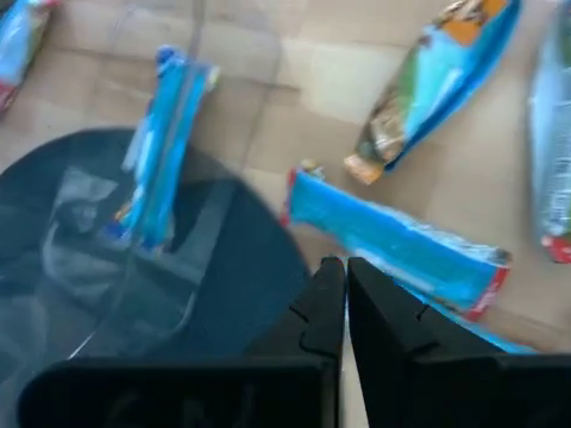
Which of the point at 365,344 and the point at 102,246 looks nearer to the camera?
the point at 365,344

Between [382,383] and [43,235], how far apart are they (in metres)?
0.328

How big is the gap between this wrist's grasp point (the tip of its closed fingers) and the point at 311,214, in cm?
10.7

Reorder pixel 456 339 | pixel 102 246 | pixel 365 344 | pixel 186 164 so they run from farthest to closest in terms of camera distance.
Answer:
pixel 102 246 > pixel 186 164 > pixel 365 344 > pixel 456 339

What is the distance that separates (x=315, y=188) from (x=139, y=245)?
0.128 meters

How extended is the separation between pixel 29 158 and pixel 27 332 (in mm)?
141

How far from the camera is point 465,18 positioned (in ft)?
0.617

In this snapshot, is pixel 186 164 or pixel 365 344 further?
pixel 186 164

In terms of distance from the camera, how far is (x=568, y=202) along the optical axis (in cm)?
16.4

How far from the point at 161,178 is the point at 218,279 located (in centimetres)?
7.4

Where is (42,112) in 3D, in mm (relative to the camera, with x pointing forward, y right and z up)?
(336, -202, 85)

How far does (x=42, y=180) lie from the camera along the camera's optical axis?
0.328 meters

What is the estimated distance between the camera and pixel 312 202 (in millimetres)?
212

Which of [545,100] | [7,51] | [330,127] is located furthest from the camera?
[7,51]

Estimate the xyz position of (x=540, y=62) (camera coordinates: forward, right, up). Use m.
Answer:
(0.186, 0.130, 0.077)

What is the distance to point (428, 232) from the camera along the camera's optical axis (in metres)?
0.197

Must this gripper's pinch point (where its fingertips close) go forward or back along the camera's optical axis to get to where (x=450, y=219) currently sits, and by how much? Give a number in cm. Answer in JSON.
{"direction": "forward", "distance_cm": 9.7}

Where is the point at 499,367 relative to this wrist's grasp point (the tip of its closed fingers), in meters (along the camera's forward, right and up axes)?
(-0.072, 0.002, 0.003)

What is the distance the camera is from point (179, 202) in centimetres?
27.1

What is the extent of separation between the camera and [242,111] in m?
0.262

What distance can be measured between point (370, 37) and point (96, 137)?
0.216m

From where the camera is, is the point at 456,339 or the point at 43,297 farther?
the point at 43,297

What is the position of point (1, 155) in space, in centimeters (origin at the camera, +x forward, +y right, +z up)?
(35.2, -24.5, 5.1)

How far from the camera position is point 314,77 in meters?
0.242

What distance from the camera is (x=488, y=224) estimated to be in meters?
0.198

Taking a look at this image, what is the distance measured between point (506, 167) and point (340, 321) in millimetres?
171

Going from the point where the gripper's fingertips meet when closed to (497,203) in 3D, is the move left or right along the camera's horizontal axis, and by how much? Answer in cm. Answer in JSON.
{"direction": "right", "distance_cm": 9.3}
